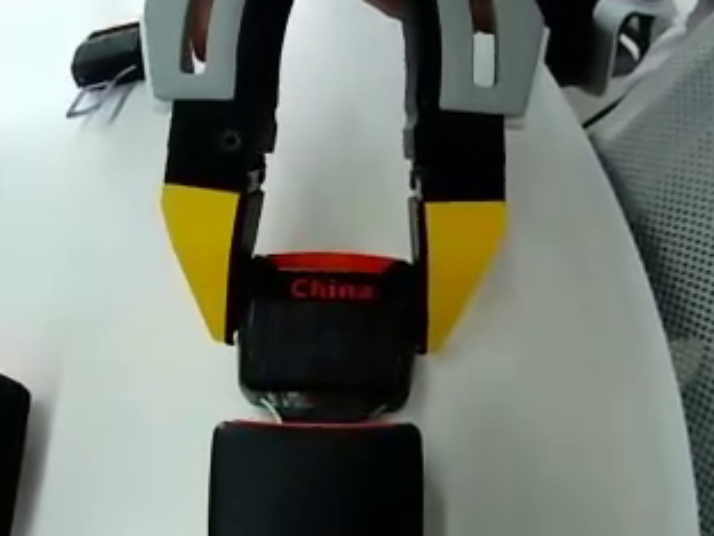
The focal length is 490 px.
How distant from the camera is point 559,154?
0.679 ft

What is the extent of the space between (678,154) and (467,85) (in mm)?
148

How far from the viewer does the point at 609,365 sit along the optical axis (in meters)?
0.150

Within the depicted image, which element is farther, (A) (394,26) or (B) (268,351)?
(A) (394,26)

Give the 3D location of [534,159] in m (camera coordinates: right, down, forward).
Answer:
(0.078, -0.051, 0.203)

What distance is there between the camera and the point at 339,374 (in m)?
0.125

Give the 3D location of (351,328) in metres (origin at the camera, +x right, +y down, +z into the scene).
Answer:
(-0.001, 0.016, 0.129)

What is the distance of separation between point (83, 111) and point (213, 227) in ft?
0.543

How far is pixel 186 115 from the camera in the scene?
11.4 centimetres

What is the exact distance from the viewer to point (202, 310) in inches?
5.23

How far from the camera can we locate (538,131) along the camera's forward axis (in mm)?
215

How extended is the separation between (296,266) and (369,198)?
59 millimetres

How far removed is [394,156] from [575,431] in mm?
124

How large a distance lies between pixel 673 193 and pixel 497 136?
13.7 centimetres

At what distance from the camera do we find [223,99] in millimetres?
113

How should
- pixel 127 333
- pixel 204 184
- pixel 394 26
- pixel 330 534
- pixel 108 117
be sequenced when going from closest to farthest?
pixel 330 534
pixel 204 184
pixel 127 333
pixel 108 117
pixel 394 26

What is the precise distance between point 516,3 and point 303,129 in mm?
118

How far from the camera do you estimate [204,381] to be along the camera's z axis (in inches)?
5.52

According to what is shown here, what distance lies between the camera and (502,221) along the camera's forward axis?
0.400ft

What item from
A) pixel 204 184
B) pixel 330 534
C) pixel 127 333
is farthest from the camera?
pixel 127 333

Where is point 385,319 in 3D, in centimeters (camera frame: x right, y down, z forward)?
(0.8, 1.4, 13.1)

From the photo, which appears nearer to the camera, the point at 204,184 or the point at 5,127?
the point at 204,184
